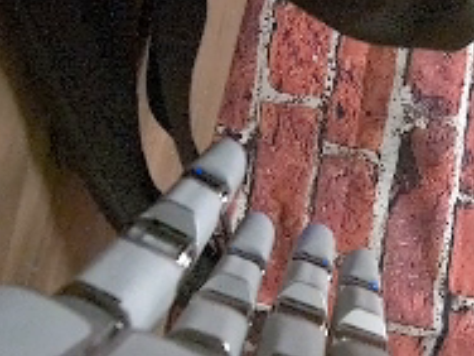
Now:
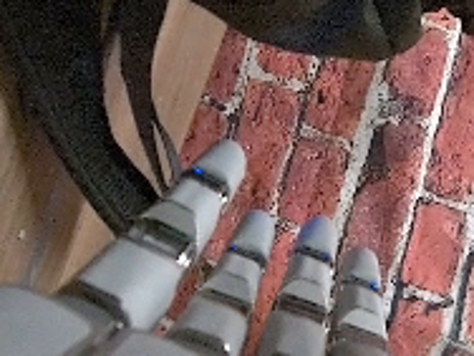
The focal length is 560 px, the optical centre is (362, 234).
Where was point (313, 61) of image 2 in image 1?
[329, 74]
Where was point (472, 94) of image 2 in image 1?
out of view
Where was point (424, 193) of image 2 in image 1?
[461, 196]
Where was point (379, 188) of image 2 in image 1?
[413, 197]
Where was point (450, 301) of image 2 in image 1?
out of view
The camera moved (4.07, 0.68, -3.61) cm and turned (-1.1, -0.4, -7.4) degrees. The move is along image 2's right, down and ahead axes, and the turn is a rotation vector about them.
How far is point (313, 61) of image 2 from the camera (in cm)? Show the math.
Match in image 1: (329, 74)
Lens distortion: small, but non-square pixels can throw off triangulation
Depth by eye ≈ 57.8 cm
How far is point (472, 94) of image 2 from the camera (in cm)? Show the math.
Match in image 1: out of view, so can't triangulate
Depth by eye ≈ 59.5 cm
